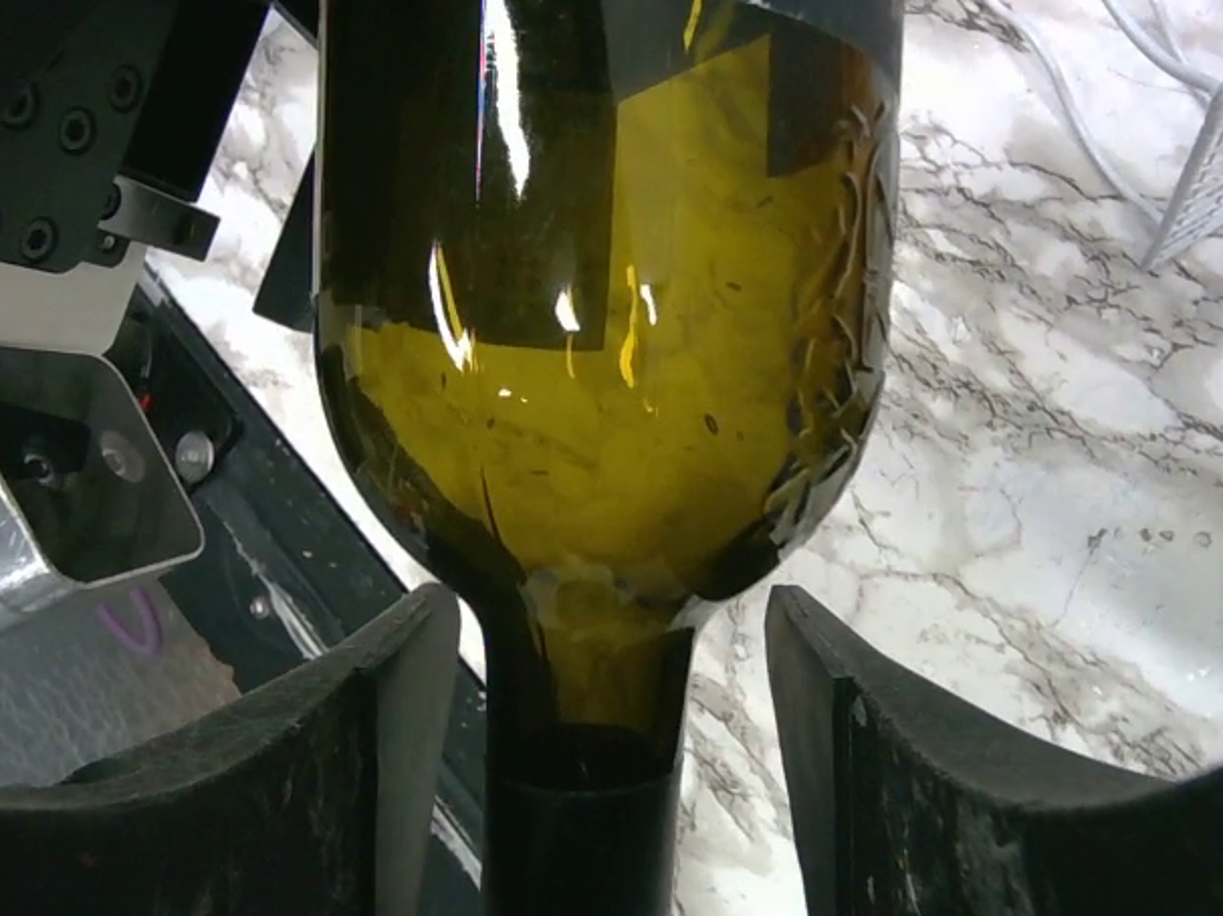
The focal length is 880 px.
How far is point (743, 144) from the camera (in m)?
0.093
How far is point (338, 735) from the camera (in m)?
0.090
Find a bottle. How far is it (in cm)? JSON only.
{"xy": [608, 162], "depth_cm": 9.1}
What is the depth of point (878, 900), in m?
0.078
